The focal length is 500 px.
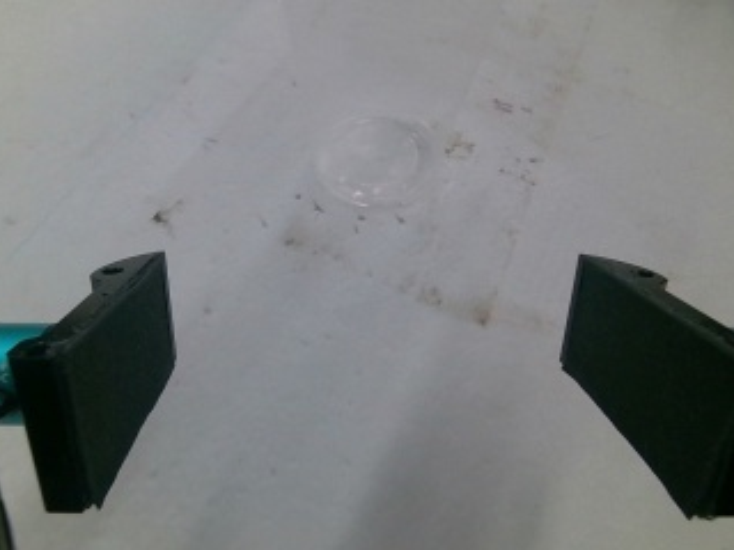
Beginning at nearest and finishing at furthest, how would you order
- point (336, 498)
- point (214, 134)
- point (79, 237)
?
point (336, 498) < point (79, 237) < point (214, 134)

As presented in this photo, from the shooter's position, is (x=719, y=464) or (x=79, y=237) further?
(x=79, y=237)

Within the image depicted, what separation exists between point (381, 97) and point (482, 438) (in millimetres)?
142

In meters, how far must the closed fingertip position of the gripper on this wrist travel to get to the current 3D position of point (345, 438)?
0.051

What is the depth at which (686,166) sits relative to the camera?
0.202 m

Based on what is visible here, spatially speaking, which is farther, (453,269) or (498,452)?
(453,269)

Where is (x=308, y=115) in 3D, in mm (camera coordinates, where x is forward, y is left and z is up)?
(206, 25, 66)

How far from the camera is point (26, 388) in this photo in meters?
0.063

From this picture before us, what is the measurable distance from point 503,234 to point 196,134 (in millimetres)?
127

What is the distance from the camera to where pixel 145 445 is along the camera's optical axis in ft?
0.458

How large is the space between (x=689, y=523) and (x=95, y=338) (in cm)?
15.6

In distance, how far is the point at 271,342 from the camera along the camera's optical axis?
6.20 inches

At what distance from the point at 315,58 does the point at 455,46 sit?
6.4cm

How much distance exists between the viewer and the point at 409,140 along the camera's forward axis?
202 millimetres

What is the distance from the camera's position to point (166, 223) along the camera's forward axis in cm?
17.7

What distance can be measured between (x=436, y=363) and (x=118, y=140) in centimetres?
15.3

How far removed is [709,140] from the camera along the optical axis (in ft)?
0.685

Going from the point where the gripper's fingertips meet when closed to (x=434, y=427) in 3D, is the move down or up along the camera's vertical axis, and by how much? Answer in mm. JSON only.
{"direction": "down", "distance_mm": 37}

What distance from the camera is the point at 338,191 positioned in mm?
188

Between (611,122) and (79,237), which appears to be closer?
(79,237)

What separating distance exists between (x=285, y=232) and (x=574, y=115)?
130 mm

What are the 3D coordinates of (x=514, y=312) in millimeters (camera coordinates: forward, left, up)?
(167, -48, -12)

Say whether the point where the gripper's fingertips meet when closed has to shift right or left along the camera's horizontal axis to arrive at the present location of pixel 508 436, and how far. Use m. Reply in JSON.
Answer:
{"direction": "right", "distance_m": 0.041}

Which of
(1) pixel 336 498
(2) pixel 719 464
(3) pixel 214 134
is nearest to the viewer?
(2) pixel 719 464

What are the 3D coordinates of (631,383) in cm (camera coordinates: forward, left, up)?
(9.0, -4.5, -1.9)

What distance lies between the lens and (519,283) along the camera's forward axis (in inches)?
6.81

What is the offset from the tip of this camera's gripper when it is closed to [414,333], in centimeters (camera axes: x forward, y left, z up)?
(4.8, -1.5, -1.1)
